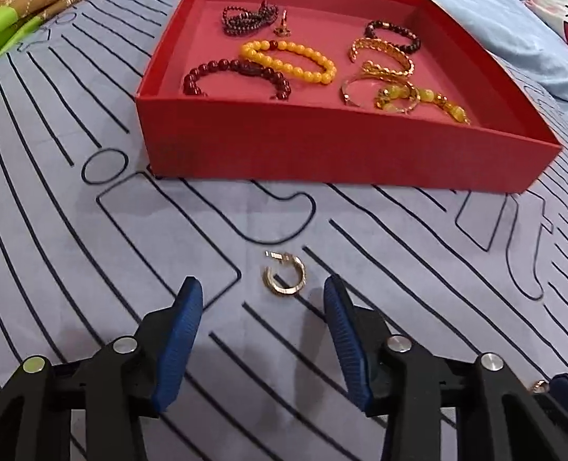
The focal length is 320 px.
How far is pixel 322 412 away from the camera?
111 mm

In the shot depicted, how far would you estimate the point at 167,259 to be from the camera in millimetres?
131

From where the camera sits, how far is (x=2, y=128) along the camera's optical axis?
14.5 cm

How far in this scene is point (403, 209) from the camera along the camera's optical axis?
0.535 ft

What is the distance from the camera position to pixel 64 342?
104 millimetres

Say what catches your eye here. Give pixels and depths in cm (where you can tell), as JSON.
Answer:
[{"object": "red tray", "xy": [330, 151], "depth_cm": 13.9}, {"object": "gold hoop earring", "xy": [285, 275]}]

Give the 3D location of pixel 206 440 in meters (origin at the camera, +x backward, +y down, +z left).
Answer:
(-0.099, 0.079, 0.027)

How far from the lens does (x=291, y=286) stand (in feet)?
0.438

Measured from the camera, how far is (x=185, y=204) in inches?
5.71

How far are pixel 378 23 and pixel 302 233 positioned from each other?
26.8cm

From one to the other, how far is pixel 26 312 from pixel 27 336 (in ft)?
0.036

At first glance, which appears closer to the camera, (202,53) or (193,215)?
(193,215)

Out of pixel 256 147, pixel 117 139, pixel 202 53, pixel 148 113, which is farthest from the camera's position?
pixel 202 53

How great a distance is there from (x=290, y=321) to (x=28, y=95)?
0.229 m

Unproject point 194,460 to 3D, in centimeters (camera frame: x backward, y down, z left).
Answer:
(-9.4, 8.6, 3.1)

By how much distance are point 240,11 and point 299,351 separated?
11.10 inches

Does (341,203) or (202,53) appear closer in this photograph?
(341,203)

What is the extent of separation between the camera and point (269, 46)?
218 mm
